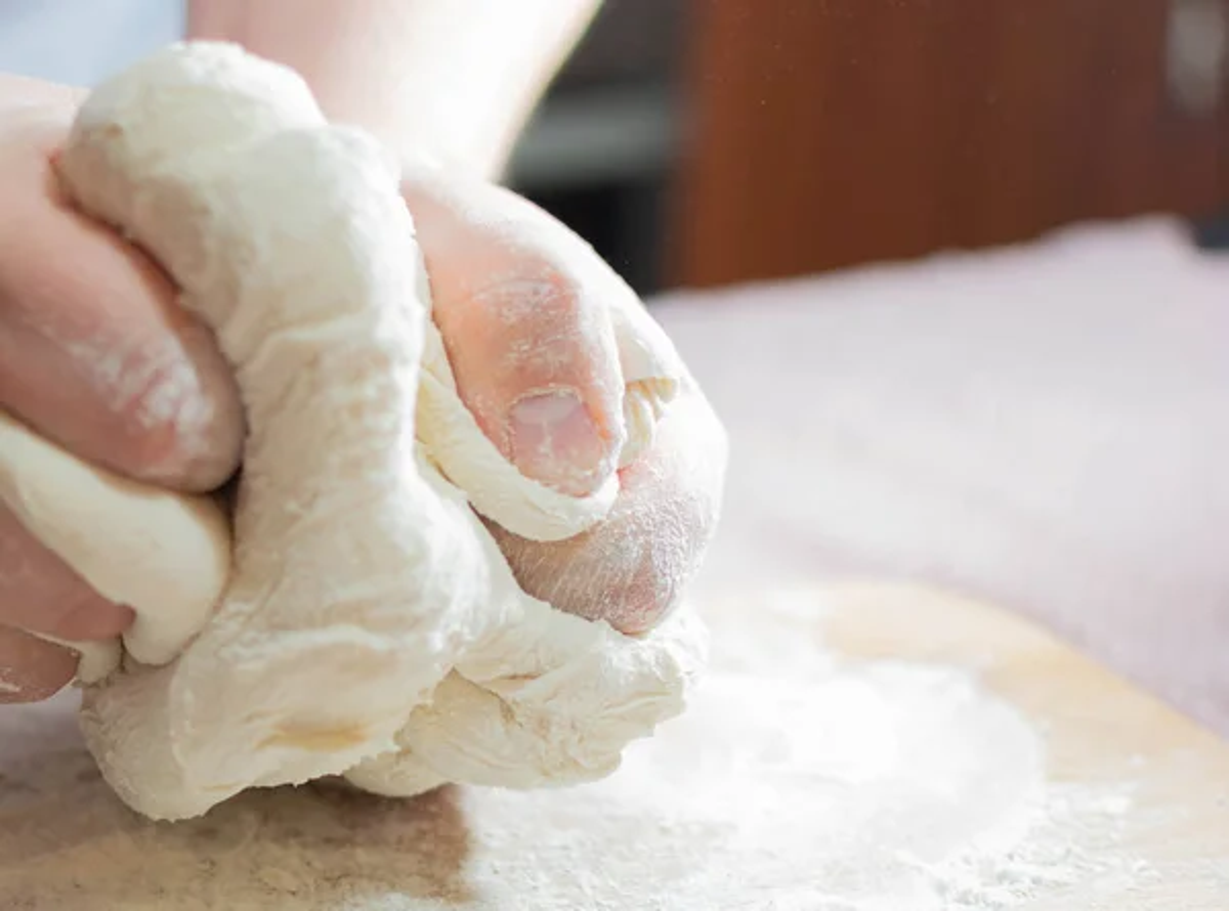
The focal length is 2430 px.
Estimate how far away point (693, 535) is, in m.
0.40
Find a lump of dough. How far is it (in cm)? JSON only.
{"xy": [349, 480], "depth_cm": 35.0}
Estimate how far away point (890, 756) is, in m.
0.47
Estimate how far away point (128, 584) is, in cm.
35.1
